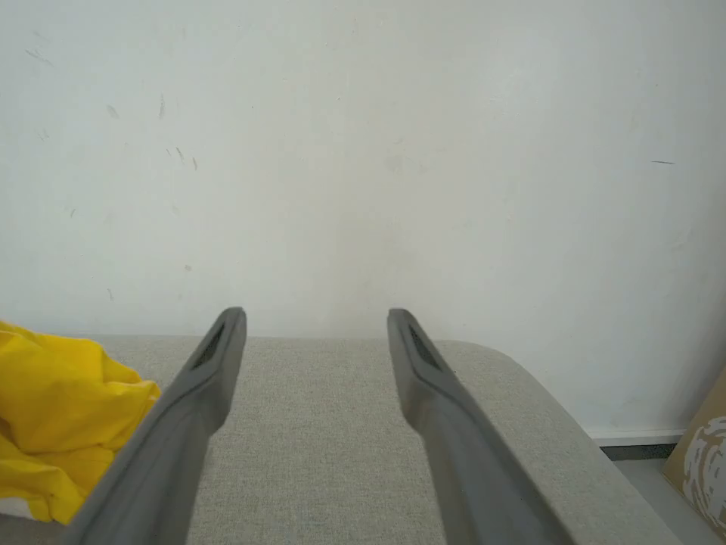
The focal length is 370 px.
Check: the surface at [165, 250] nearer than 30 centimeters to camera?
Nope.
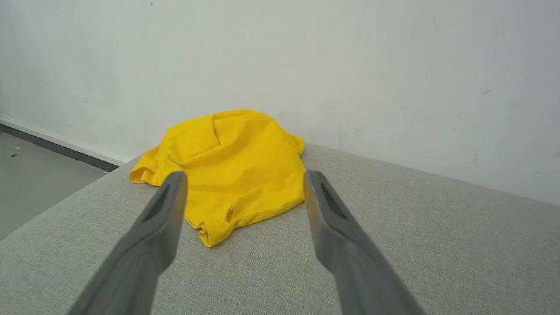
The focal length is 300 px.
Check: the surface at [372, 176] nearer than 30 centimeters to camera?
Nope.
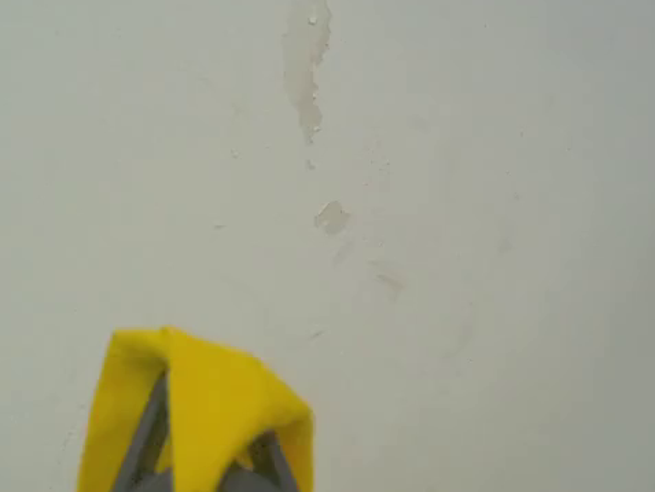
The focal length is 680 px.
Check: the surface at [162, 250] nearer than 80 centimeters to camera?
Yep.
